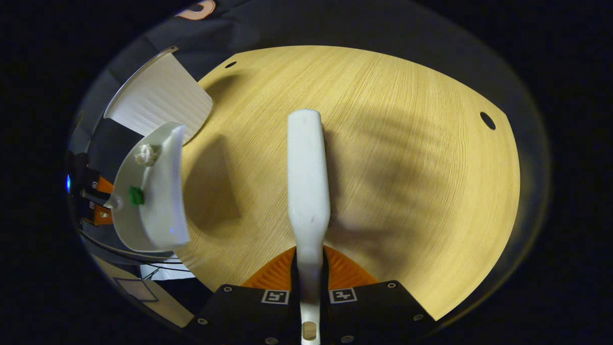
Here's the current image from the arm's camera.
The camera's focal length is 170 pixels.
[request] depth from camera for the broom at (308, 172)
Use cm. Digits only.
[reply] 11.5
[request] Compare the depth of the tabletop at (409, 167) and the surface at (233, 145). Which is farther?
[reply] surface at (233, 145)
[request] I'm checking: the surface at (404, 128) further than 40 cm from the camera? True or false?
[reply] false
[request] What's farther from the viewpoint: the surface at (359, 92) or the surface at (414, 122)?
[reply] surface at (359, 92)
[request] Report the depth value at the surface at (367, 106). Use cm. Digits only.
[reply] 20.7
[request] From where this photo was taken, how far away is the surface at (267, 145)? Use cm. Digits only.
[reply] 21.8
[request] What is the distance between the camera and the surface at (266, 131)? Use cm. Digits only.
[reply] 22.6
